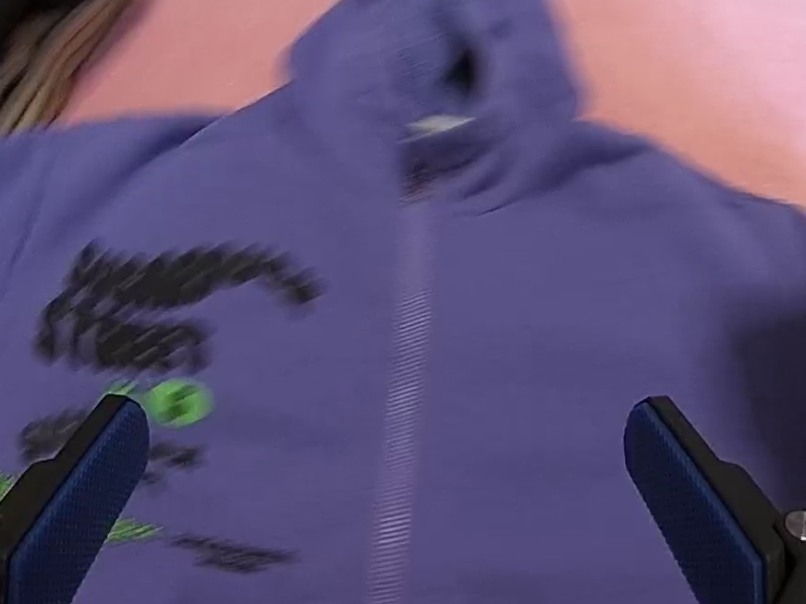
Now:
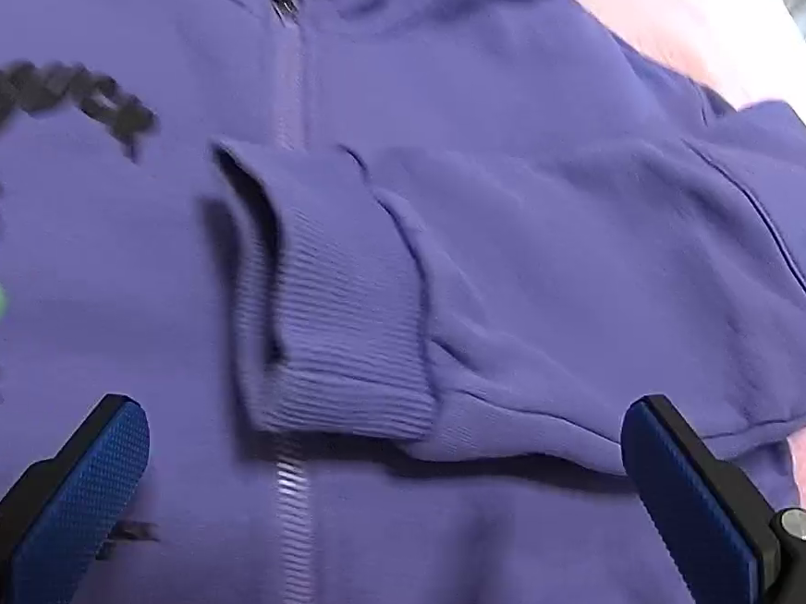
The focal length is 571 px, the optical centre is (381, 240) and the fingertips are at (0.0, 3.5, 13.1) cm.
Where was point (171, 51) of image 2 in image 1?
[331, 234]
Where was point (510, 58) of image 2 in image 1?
[606, 214]
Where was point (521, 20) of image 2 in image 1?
[615, 178]
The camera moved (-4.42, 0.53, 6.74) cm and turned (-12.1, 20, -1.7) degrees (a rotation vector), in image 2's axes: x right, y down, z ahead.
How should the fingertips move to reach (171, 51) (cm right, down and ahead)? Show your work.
Match in image 1: (331, 234)
Lens distortion: too large to triangulate
Depth ≈ 17.8 cm
Right of the camera ≈ -7.2 cm
Down from the camera ≈ -6.5 cm
Offset = (right, down, depth) − fingertips = (-7.2, -6.5, 17.8) − (0.0, 3.5, 13.1) = (-7.2, -10.0, 4.7) cm
Between the fingers? no
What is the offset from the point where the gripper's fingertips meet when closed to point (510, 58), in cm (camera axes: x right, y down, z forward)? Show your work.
Match in image 1: (606, 214)
Lens distortion: small
With the camera's turn undone = (606, 214) rotated by (12.1, -20, 1.7) degrees = (401, 99)
Disparity in x = 401 − 510 = -109 px
Pixels from centre = 401 − 381 = 20 px
Depth = (focal length × move right − pixels from centre × move ahead) / disparity = (571 × (-4.42) − 20 × 6.74) / (-109) = (-2523.82 − 134.8) / (-109) = -2658.62 / (-109) = 24.4 cm
Right of the camera ≈ 5.9 cm
Down from the camera ≈ -8.2 cm
Offset = (right, down, depth) − fingertips = (5.9, -8.2, 24.4) − (0.0, 3.5, 13.1) = (5.9, -11.7, 11.3) cm
Between the fingers? no
